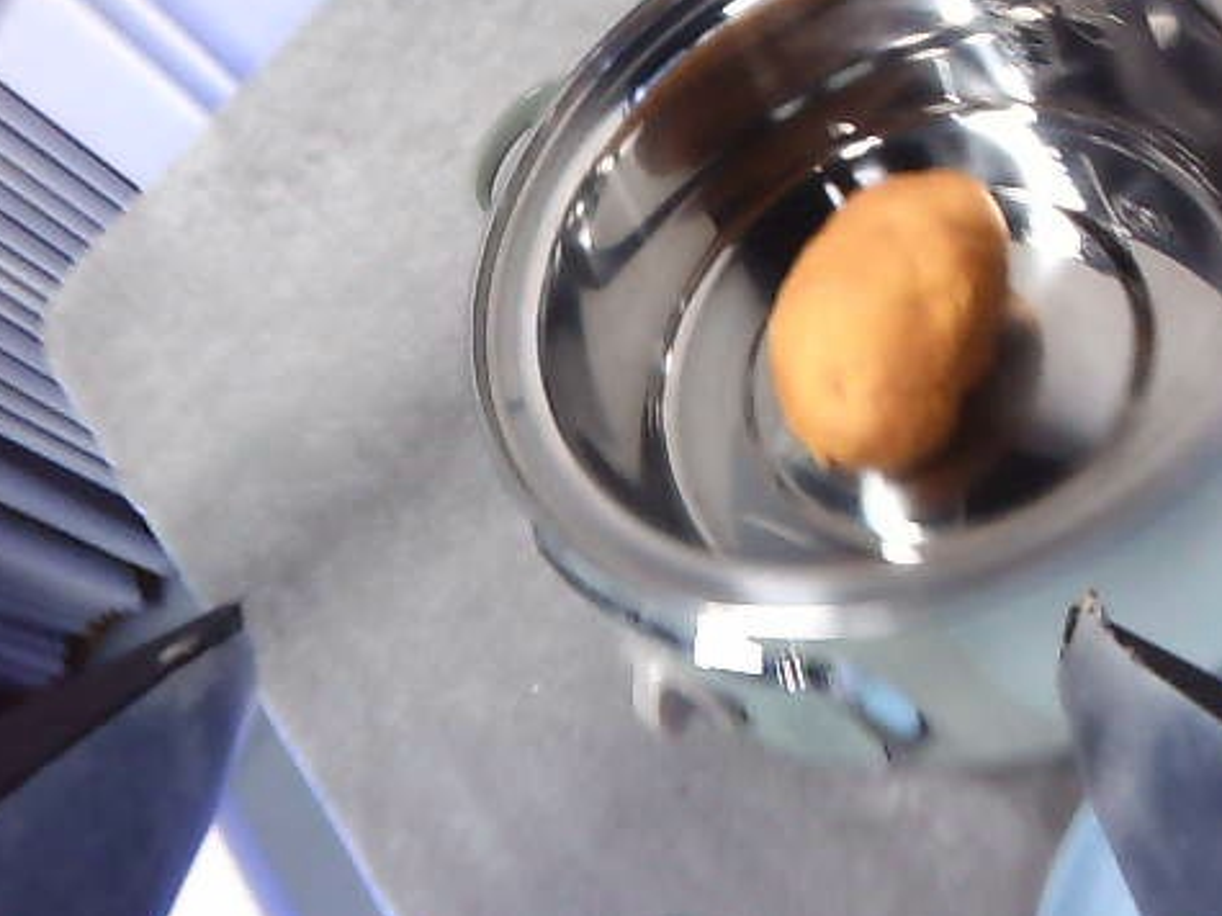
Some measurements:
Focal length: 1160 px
Q: I'd like to know the width of the potato. A rough figure will do.
A: 7 cm.
Q: Measure the potato for me, longest side. A rough figure will do.
A: 9 cm.
Q: What depth does the camera see the potato at? A rough figure will do.
A: 32 cm.
